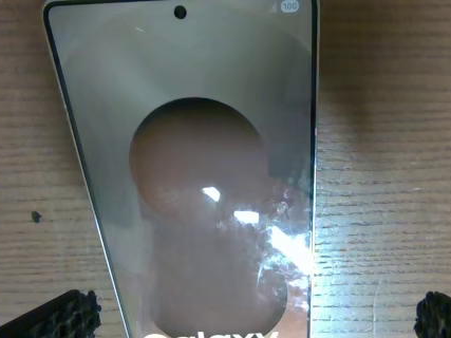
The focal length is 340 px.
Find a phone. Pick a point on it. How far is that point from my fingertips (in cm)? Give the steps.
Where the fingertips would meet: pixel (255, 311), depth ~ 9.5 cm
Phone: pixel (186, 73), depth ~ 10.1 cm
Forward = object depth - fingertip depth = 10.1 - 9.5 = 0.6 cm
Right of the fingertips ~ -2.0 cm
Down from the fingertips ~ -6.8 cm
Distance = sqrt(forward**2 + right**2 + down**2) = sqrt(0.6**2 + (-2.0)**2 + (-6.8)**2) = 7.1 cm
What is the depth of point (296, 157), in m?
0.11
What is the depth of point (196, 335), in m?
0.14
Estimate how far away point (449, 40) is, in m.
0.11
